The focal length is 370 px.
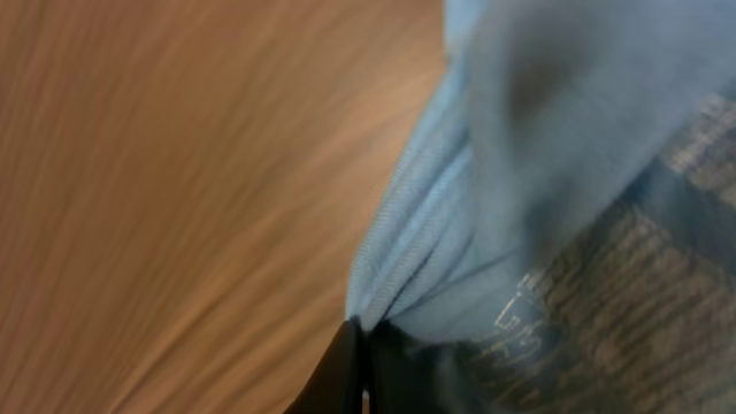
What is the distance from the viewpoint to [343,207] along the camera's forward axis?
0.309ft

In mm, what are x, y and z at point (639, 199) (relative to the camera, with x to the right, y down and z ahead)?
(56, -1, 75)

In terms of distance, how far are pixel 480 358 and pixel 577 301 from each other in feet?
0.085

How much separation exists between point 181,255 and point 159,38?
0.214 ft

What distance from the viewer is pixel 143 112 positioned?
0.114 m

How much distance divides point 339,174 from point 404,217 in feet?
0.064

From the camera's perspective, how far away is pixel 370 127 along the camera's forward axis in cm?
8.8

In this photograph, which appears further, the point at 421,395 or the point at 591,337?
the point at 591,337

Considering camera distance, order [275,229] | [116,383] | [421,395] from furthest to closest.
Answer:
[116,383] > [275,229] > [421,395]

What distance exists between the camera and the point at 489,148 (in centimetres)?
8.2

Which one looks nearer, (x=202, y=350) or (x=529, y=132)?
(x=529, y=132)

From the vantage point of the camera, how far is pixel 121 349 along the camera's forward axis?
13.6cm

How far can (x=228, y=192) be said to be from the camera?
107mm

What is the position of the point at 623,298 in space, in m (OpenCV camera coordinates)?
(0.054, 0.020, 0.077)

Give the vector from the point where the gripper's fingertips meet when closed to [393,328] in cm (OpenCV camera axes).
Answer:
(0.7, -0.5, -0.5)

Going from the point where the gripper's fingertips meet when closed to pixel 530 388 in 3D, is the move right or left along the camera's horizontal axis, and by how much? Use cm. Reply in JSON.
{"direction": "right", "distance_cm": 3.9}

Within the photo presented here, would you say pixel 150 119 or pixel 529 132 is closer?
pixel 529 132

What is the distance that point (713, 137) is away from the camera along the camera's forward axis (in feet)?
0.228

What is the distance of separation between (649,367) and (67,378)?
7.86 inches

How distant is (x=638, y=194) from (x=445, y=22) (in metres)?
0.054

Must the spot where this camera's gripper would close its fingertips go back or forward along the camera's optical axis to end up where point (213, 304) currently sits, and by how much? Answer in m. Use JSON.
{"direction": "forward", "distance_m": 0.021}

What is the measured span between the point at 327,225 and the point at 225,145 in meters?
0.038

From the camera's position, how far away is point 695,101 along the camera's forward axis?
70 mm

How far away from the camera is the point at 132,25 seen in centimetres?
11.0

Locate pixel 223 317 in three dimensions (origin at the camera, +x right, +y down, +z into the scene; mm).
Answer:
(-44, 35, 115)

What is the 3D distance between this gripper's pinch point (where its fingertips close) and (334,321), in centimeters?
1.1

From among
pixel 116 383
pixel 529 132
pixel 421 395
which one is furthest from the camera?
pixel 116 383
